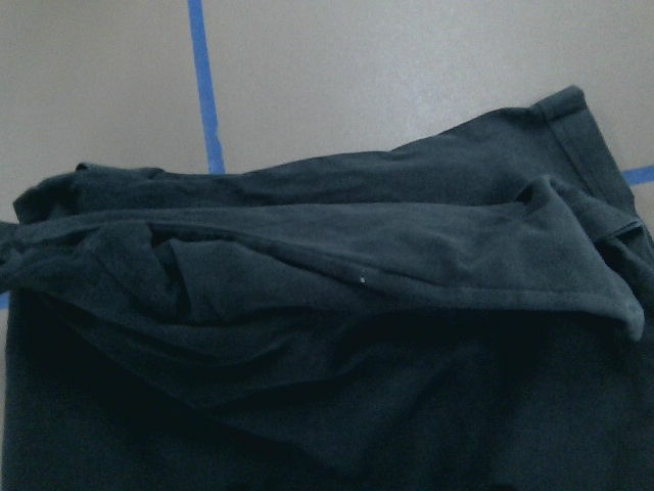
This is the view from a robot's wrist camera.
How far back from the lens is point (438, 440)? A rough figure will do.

23 cm.

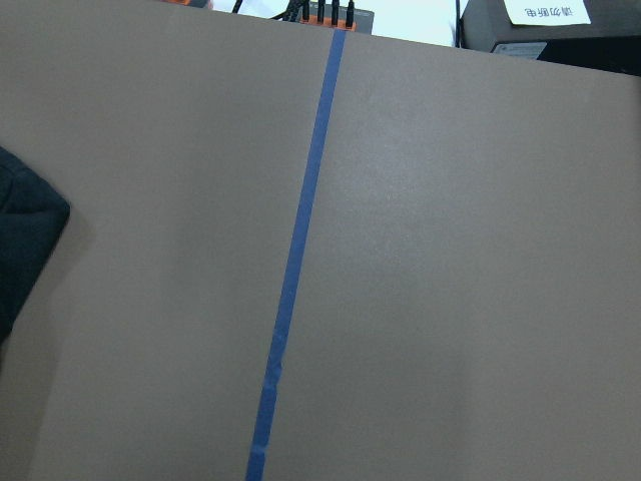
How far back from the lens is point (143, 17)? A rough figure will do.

38 cm.

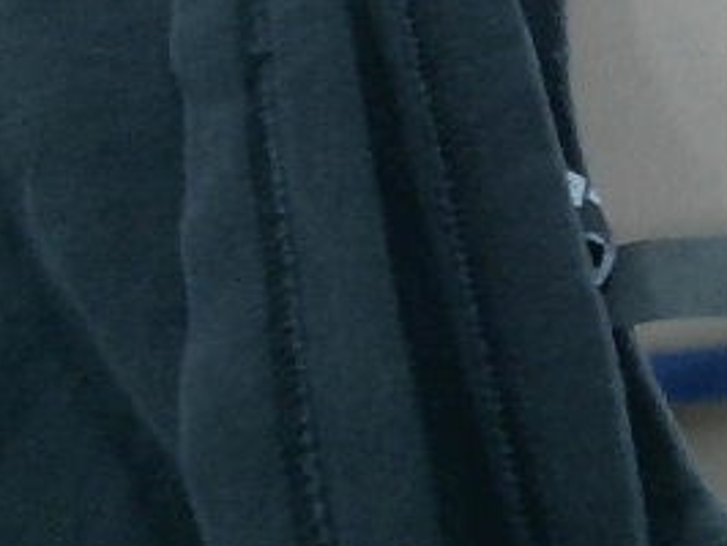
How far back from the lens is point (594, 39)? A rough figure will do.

25 cm.

